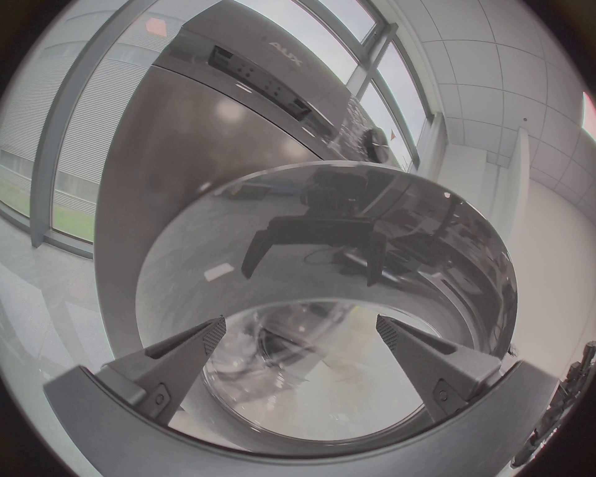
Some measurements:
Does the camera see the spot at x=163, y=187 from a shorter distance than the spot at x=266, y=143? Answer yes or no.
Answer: yes
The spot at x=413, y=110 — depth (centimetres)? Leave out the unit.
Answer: 136.6
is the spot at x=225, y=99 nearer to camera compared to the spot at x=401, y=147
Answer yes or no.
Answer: yes
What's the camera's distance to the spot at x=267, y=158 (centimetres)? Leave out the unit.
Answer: 15.3
